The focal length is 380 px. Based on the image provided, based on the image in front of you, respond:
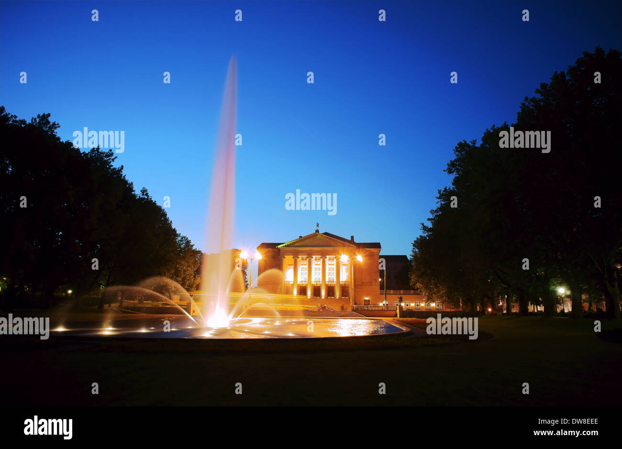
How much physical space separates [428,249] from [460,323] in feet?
59.3

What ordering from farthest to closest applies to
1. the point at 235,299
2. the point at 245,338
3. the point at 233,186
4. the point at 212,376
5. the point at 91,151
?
the point at 235,299 > the point at 91,151 > the point at 233,186 > the point at 245,338 > the point at 212,376

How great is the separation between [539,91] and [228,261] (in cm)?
2423

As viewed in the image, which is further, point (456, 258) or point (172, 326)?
point (456, 258)

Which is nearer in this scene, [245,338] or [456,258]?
[245,338]

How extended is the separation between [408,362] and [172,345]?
24.9 ft

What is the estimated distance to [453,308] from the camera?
78750mm

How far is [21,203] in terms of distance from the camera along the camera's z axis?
30.6 metres

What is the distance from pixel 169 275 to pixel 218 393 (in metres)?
46.1

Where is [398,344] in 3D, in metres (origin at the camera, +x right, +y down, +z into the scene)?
(3.32, 4.58, 14.59)

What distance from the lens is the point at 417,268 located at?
160ft

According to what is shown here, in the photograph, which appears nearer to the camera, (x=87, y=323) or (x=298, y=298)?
(x=87, y=323)

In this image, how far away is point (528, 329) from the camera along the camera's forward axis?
24.6m

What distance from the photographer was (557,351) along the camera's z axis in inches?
519

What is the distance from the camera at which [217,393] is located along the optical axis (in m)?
6.73

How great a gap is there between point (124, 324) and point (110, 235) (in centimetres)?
1824

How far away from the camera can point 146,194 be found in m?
51.8

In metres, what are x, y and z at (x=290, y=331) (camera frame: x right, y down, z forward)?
(-1.05, 5.48, 19.73)

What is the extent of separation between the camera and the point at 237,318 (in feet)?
111

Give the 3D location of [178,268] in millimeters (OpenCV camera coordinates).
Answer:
(-18243, 6004, 52938)

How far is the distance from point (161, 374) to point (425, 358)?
23.4ft

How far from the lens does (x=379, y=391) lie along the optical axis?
22.8ft

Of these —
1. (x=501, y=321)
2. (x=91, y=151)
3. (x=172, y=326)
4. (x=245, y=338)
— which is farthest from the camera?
(x=91, y=151)
